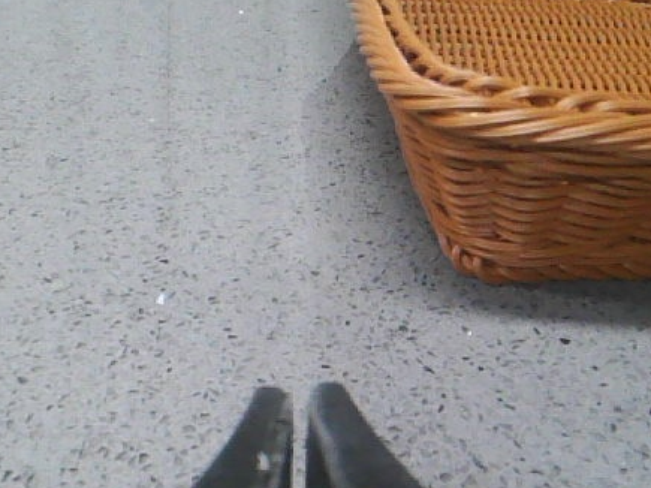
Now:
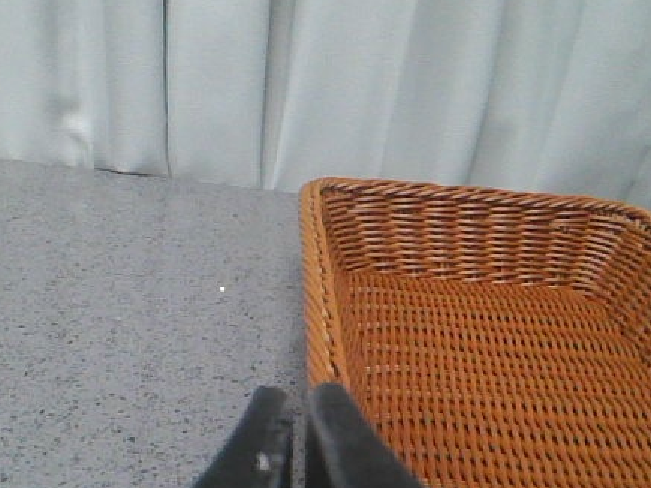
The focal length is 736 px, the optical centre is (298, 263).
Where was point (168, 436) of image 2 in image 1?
[193, 119]
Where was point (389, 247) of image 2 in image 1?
out of view
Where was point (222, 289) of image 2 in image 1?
[241, 12]
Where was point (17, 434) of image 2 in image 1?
[29, 115]
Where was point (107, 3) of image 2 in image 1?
out of view
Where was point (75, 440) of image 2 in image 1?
[93, 120]
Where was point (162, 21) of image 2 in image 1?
out of view
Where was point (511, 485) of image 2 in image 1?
hidden
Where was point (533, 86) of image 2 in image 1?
out of view
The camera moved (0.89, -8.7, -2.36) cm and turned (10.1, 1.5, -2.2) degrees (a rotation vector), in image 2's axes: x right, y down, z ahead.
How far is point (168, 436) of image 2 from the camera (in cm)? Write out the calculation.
Same point in image 1: (193, 119)
Lens distortion: small
Without the rotation = (193, 119) rotated by (-10.1, -1.5, 2.2) degrees = (178, 246)
Disparity in y = 246 − 436 = -190 px
Pixels from centre = 246 − 263 = -17 px
Depth = (focal length × move down − pixels from centre × move ahead) / disparity = (736 × (-8.7) − (-17) × (-2.36)) / (-190) = (-6403.2 − 40.12) / (-190) = -6443.32 / (-190) = 33.9 cm
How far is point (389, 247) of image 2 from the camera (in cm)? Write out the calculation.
Same point in image 1: out of view, so can't triangulate
Estimated depth ≈ 49.6 cm
